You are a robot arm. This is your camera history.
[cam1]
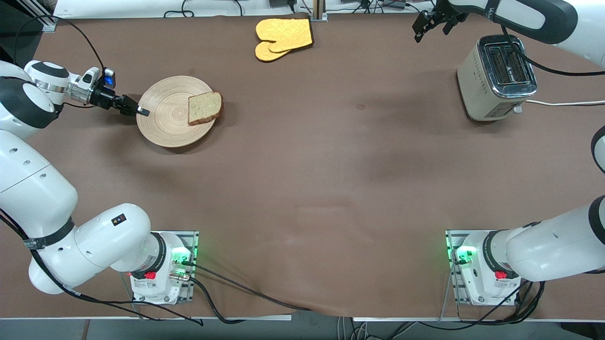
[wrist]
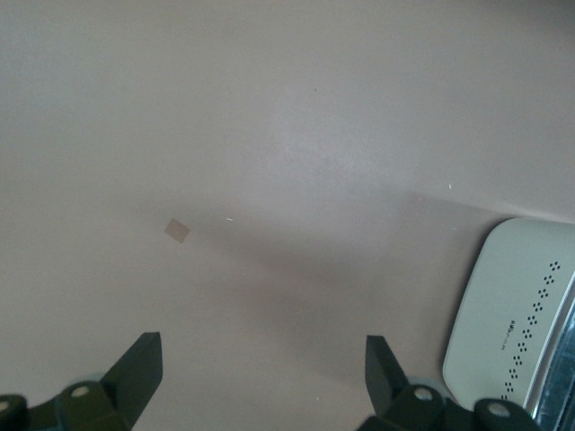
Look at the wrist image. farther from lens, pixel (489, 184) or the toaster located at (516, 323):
Pixel (489, 184)
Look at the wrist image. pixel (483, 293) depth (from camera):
40.5 cm
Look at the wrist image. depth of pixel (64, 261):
48.1 cm
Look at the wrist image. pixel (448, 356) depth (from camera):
44.5 cm
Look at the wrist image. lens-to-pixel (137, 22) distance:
45.0 cm
